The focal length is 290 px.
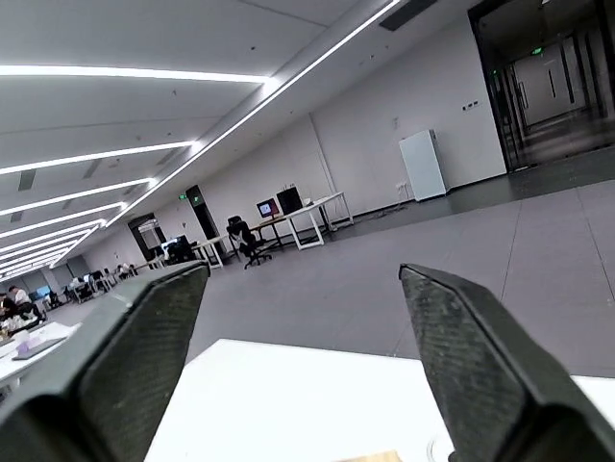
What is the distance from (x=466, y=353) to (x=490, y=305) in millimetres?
12

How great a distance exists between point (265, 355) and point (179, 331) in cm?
61.0

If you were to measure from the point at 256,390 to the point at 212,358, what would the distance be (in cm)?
24.7

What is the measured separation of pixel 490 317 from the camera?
0.062 metres

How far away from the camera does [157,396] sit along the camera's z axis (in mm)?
71

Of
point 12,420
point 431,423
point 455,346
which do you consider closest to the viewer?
point 12,420

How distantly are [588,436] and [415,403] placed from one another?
39.3 centimetres

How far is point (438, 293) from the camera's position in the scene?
2.99 inches

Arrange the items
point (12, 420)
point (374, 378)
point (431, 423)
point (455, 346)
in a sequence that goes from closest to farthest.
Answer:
point (12, 420) → point (455, 346) → point (431, 423) → point (374, 378)

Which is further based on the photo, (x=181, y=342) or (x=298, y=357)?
(x=298, y=357)

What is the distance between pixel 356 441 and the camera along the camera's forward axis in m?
0.360

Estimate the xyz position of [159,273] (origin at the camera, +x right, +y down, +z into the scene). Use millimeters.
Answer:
(-38, 6, 76)

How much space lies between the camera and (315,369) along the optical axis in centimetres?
53.0

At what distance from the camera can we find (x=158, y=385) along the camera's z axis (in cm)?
7.1

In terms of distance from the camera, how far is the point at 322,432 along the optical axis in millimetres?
392

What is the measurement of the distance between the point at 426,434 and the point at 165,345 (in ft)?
1.195

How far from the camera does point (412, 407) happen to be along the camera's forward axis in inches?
14.77

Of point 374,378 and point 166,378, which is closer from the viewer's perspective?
point 166,378

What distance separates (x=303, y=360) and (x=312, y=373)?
0.055 m

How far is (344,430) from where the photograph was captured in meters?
0.382

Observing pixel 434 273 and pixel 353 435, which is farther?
pixel 353 435

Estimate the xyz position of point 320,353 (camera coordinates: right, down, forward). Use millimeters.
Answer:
(28, 206, 573)

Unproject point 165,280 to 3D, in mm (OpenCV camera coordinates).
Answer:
(-35, 8, 74)
